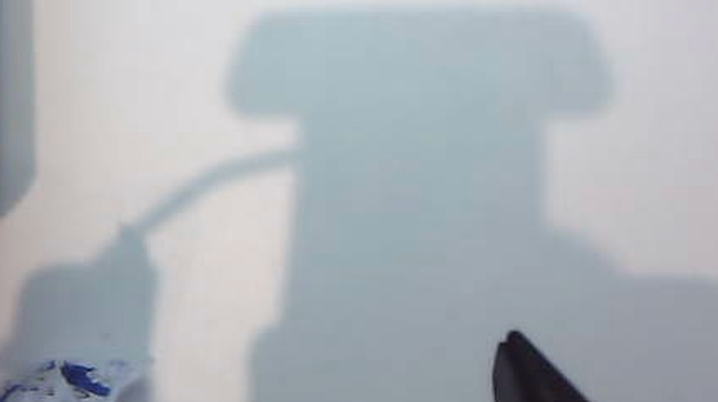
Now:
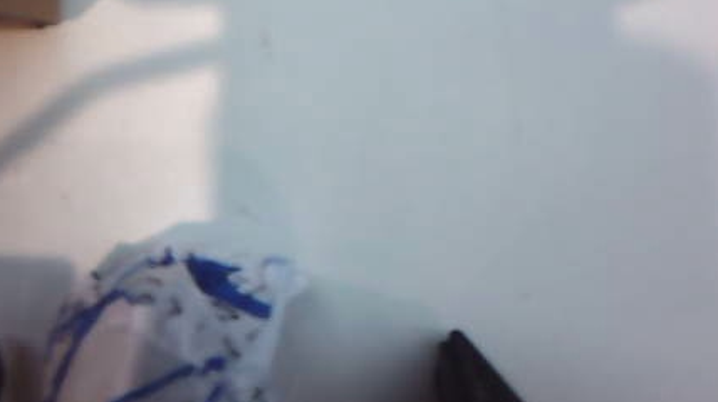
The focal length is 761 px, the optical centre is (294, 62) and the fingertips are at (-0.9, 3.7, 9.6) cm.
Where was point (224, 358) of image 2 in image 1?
out of view
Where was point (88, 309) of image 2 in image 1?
out of view
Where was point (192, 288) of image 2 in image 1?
[62, 381]
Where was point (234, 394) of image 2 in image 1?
out of view
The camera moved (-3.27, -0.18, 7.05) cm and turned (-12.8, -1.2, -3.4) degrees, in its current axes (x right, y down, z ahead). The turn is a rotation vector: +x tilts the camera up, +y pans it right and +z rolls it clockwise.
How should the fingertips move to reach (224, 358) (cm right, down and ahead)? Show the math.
Match in image 1: out of view, so can't triangulate
Depth by eye ≈ 8.3 cm
Right of the camera = (x - centre x) · depth / focal length = (224 - 294) · 8.3 / 761 = -0.8 cm
Down from the camera = (y - centre y) · depth / focal length = (358 - 62) · 8.3 / 761 = 3.2 cm
Offset = (right, down, depth) - fingertips = (-0.8, 3.2, 8.3) - (-0.9, 3.7, 9.6) = (0.1, -0.5, -1.3) cm
Would the fingertips close on that exact spot? maybe
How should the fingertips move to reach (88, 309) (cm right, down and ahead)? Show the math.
Match in image 1: out of view, so can't triangulate
Depth by eye ≈ 9.0 cm
Right of the camera = (x - centre x) · depth / focal length = (88 - 294) · 9.0 / 761 = -2.4 cm
Down from the camera = (y - centre y) · depth / focal length = (309 - 62) · 9.0 / 761 = 2.9 cm
Offset = (right, down, depth) - fingertips = (-2.4, 2.9, 9.0) - (-0.9, 3.7, 9.6) = (-1.5, -0.8, -0.6) cm
Would the fingertips close on that exact spot? yes
